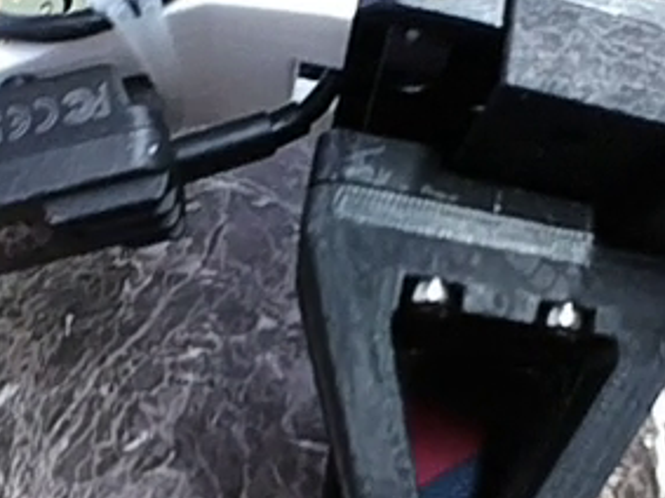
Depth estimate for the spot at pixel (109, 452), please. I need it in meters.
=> 0.176
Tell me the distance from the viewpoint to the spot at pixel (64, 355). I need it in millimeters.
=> 203
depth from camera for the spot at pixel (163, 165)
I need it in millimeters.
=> 128
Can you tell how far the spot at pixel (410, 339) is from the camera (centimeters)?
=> 13.6
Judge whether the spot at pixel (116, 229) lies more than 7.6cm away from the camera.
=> Yep
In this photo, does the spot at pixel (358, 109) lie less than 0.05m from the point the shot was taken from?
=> Nope
